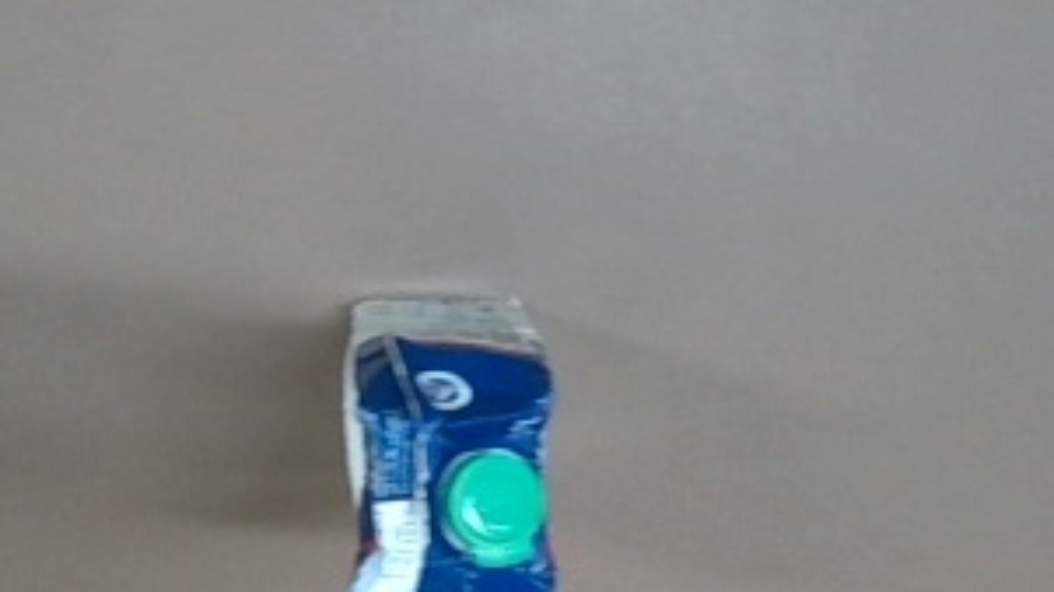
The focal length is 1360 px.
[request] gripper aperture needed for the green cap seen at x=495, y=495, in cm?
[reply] My estimate is 3.2 centimetres.
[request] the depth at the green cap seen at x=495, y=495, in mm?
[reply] Depth: 425 millimetres.
